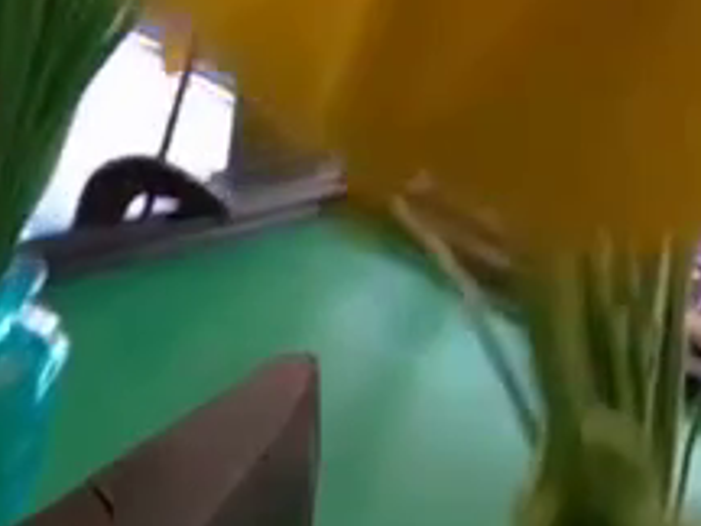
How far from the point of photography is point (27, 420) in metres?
0.255

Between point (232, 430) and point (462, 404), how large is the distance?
0.469 meters

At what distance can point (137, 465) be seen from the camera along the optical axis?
8.1cm

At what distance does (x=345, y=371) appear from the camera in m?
0.540

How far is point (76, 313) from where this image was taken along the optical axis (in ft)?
1.664

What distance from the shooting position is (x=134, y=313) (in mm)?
525

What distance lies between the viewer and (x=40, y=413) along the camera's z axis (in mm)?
260

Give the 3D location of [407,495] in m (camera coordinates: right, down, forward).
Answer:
(0.025, 0.100, 0.456)

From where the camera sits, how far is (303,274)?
629mm

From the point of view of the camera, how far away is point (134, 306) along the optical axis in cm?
53.2

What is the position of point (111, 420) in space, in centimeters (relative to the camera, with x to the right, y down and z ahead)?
(-9.6, 6.4, 44.1)

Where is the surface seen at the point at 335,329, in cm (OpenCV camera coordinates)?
(-0.7, 3.6, 57.9)

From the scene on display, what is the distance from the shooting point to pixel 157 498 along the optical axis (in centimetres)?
7.5
